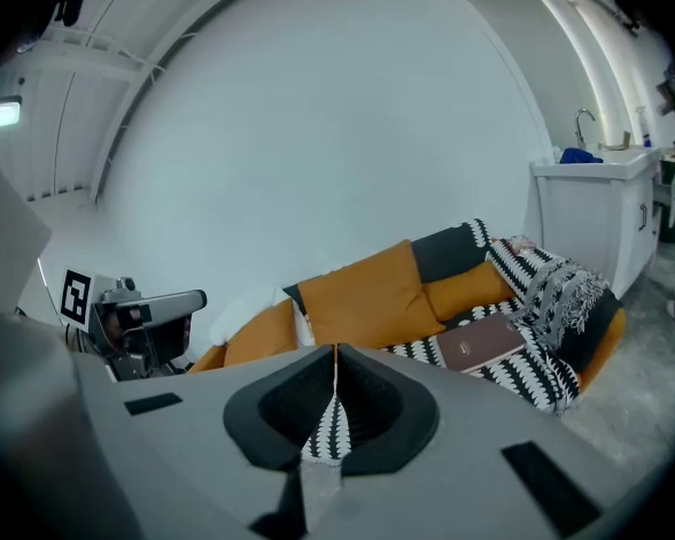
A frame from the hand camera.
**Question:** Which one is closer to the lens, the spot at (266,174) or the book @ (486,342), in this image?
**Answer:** the book @ (486,342)

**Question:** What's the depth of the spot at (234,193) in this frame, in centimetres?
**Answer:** 79.7 centimetres

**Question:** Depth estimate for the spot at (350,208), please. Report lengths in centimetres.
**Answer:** 74.4 centimetres

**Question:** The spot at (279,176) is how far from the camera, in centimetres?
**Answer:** 73.3 centimetres

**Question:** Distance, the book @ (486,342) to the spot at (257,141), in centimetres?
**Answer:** 124.2 centimetres

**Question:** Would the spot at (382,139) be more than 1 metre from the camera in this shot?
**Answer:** no

